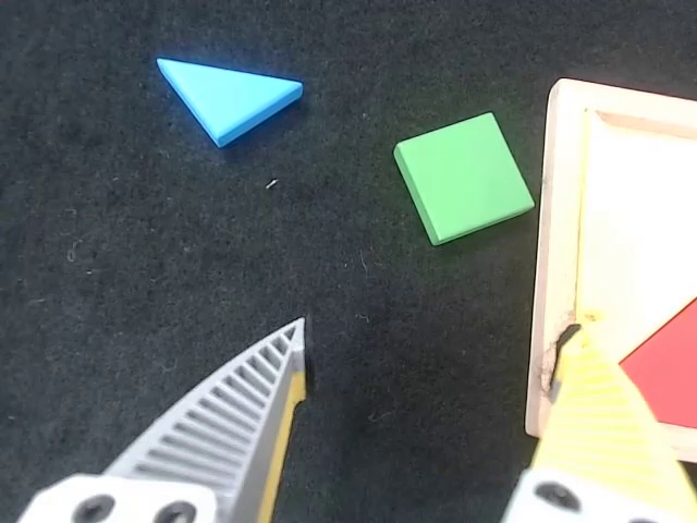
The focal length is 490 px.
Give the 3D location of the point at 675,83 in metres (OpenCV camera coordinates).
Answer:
(0.125, -0.063, 0.182)

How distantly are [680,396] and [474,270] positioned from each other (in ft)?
0.242

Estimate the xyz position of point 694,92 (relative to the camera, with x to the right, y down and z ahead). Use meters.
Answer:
(0.132, -0.060, 0.182)

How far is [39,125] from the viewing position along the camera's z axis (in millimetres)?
161

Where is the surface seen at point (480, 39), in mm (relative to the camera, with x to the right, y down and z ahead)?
(52, -78, 181)

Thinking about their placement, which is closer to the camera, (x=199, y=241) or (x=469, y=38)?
(x=199, y=241)

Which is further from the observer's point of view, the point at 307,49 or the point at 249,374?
the point at 307,49

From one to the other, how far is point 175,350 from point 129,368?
0.046 ft

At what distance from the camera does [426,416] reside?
0.151 meters

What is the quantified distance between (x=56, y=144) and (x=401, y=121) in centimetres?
11.4

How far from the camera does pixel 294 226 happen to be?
0.526 feet

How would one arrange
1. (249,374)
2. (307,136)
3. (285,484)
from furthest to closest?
(307,136)
(285,484)
(249,374)

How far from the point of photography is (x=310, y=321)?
6.06 inches

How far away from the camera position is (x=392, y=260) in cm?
16.0

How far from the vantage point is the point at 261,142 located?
0.543 feet

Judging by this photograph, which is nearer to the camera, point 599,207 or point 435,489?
point 435,489

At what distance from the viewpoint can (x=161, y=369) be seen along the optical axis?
0.148 meters

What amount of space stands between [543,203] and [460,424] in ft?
0.256

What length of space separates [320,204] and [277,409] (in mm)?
76

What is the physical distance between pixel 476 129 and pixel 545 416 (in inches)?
3.66

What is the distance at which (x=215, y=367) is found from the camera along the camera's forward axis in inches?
5.87

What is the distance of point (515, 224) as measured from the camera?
0.166 m

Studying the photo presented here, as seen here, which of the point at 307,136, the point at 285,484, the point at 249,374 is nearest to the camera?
the point at 249,374
